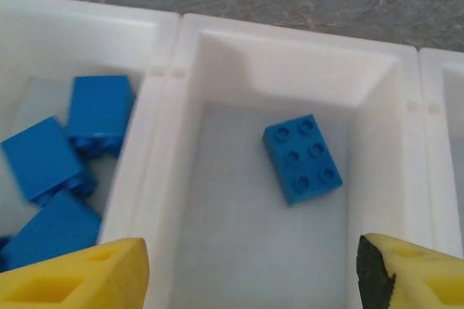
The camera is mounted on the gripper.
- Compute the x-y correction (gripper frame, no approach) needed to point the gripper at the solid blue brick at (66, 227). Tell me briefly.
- Move the gripper 3.6 inches left and 2.2 inches down.
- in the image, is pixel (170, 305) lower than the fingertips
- Yes.
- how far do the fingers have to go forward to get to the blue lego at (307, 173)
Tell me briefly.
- 4.3 inches or so.
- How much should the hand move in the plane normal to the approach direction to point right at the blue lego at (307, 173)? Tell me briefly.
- Move the gripper 1.3 inches right and 1.9 inches down.
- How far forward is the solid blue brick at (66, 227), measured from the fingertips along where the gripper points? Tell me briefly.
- The solid blue brick at (66, 227) is 2.7 inches ahead.
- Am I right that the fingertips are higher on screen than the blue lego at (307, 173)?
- No.
